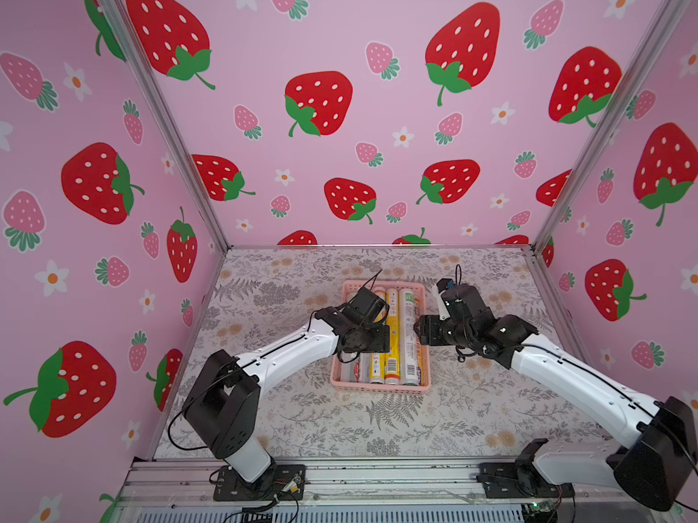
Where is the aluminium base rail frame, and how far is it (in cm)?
(446, 493), 74.2 cm
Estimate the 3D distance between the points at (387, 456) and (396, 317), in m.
0.36
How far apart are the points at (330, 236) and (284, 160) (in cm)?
32.8
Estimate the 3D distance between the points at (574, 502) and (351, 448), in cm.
50.7
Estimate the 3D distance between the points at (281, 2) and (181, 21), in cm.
23.3
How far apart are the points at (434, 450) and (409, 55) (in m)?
0.97
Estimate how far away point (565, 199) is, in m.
1.08
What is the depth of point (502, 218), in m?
1.18
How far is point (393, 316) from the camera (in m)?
0.96
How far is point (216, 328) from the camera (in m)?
1.02
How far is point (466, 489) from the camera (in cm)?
74.4
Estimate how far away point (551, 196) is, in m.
1.11
